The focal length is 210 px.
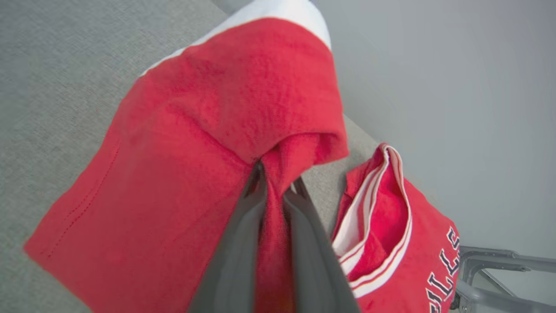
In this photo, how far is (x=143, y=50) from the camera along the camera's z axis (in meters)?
0.19

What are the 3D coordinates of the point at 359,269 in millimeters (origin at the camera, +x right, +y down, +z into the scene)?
(77, 108, 195)

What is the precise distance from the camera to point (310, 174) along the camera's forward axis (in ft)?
0.74

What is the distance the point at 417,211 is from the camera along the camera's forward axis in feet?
0.77

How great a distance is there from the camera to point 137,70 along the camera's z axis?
17.8 cm

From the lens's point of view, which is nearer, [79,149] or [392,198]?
[79,149]

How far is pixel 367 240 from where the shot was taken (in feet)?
0.67

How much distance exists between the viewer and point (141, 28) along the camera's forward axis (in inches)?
7.59

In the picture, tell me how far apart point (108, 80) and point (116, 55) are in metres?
0.03

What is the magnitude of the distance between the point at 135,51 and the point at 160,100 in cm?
9.4

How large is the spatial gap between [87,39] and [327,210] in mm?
264

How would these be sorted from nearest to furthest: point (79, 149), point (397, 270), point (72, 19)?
point (79, 149)
point (72, 19)
point (397, 270)

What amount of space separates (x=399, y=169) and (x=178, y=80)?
8.65 inches

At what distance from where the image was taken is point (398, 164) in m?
0.22

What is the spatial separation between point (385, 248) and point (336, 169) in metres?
0.09

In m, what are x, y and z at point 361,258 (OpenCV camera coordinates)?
(0.080, 0.100, 0.198)

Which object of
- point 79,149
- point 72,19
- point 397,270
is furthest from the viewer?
point 397,270

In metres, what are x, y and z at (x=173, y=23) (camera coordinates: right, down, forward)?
(-0.103, -0.130, 0.211)

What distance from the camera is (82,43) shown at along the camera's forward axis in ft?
0.54

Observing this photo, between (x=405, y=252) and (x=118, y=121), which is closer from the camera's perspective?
(x=118, y=121)

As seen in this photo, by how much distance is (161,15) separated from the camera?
207 millimetres

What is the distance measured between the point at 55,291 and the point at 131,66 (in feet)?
0.56
